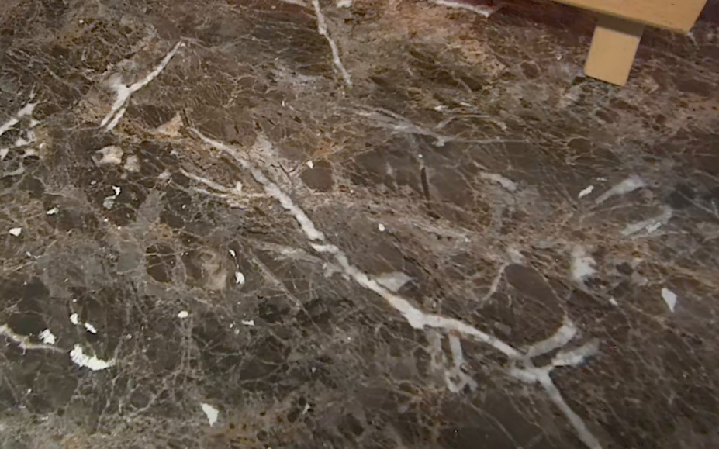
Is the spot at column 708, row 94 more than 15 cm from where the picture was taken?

Yep

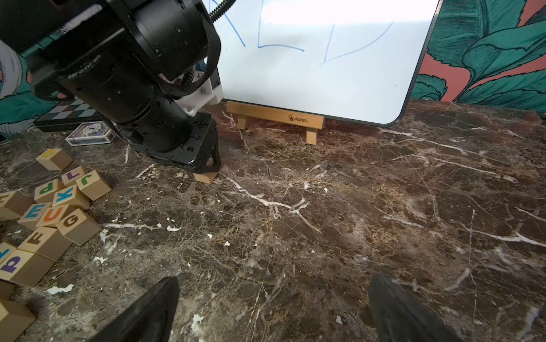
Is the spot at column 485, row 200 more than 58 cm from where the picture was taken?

Nope

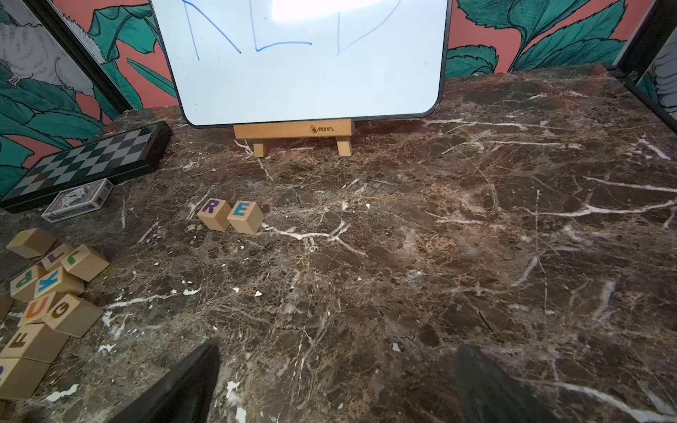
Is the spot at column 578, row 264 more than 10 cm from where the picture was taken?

Yep

